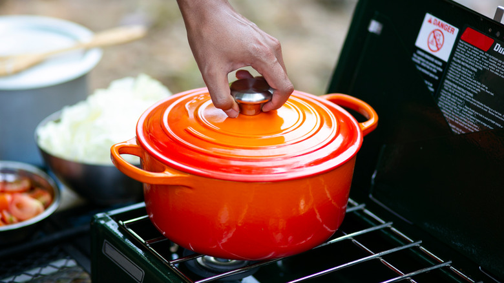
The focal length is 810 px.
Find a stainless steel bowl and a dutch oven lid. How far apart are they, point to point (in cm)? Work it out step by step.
Stainless steel bowl: at (92, 177), depth ≈ 110.8 cm
Dutch oven lid: at (249, 137), depth ≈ 80.4 cm
Gap across the image ≈ 22.4 cm
Depth gap = 110.8 - 80.4 = 30.4 cm
Distance = sqrt(gap across the image^2 + depth gap^2) = sqrt(22.4^2 + 30.4^2) = 37.8 cm
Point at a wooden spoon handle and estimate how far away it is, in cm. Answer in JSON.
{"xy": [107, 38], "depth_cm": 130.4}
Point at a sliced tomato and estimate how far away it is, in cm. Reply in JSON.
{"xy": [24, 207], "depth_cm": 108.8}
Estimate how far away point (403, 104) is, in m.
0.945
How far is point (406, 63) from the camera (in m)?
0.943
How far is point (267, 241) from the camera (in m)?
0.800
